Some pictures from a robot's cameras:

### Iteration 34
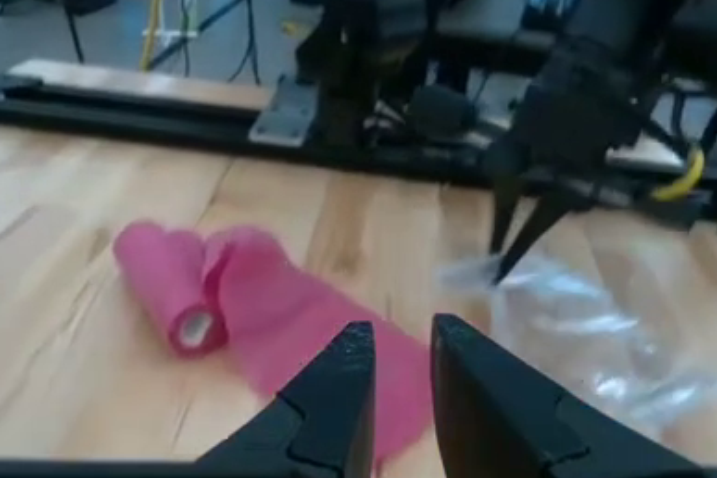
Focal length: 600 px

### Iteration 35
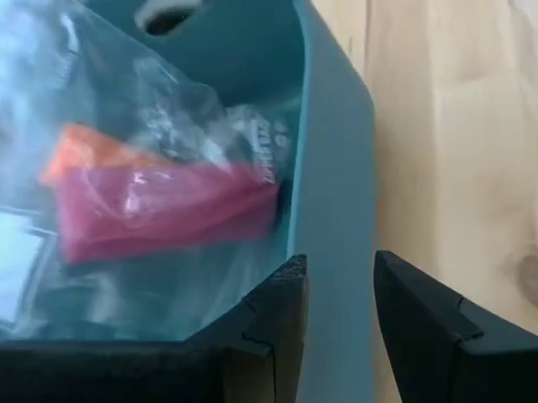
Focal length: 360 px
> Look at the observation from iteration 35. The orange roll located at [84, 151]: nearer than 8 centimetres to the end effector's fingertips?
No
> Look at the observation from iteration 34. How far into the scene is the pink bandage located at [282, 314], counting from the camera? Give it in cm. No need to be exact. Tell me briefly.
Maybe 37 centimetres.
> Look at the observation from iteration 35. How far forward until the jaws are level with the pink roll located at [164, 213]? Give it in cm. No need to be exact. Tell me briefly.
7 centimetres forward.
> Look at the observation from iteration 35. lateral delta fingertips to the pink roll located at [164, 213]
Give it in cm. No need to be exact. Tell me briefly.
Best guess: 8 centimetres to the left.
